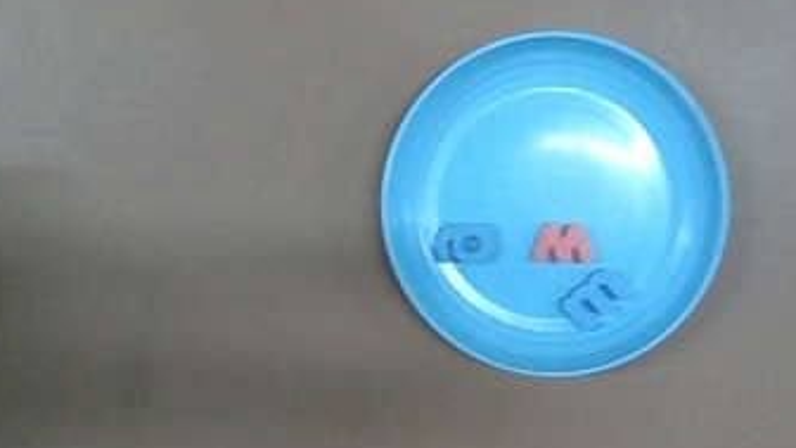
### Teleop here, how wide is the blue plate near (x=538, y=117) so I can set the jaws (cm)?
About 19.9 centimeters across.

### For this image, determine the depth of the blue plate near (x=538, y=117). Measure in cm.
Approximately 54.1 centimeters.

